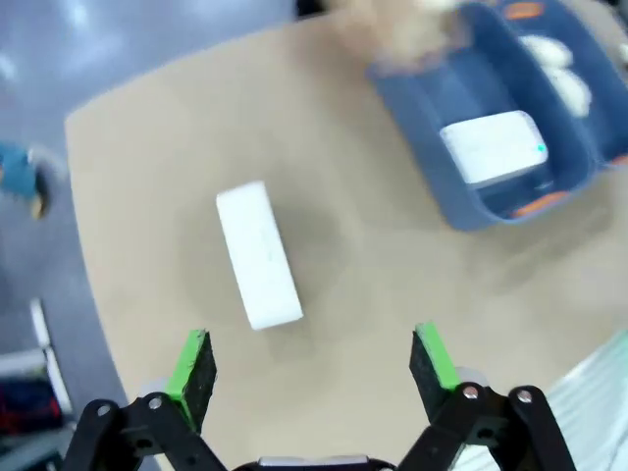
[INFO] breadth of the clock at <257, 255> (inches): 1.9
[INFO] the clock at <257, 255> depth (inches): 12.3
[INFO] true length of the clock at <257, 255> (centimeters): 13.0
